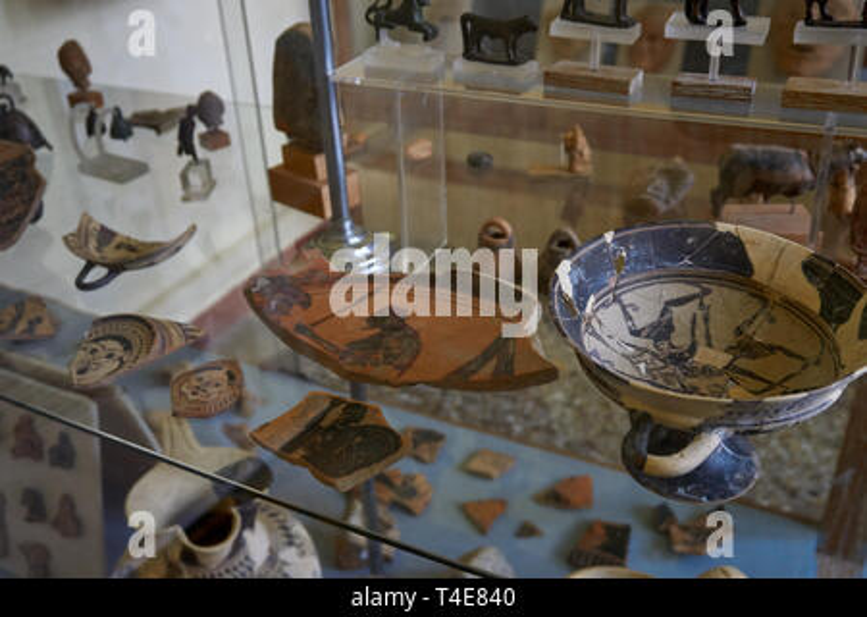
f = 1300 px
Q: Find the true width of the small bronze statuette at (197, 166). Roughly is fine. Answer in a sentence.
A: The breadth of the small bronze statuette at (197, 166) is about 3 centimetres.
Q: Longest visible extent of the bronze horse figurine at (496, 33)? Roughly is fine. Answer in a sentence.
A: The longest side of the bronze horse figurine at (496, 33) is approximately 5 centimetres.
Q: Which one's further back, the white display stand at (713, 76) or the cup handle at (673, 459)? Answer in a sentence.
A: Comparing the white display stand at (713, 76) with the cup handle at (673, 459), the object at greater depth is the white display stand.
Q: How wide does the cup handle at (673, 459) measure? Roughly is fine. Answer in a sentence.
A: A grasp on the cup handle at (673, 459) requires a jaw opening of about 5 centimetres.
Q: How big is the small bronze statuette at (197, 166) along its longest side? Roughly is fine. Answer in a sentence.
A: The span of the small bronze statuette at (197, 166) along its longest direction is 8 centimetres.
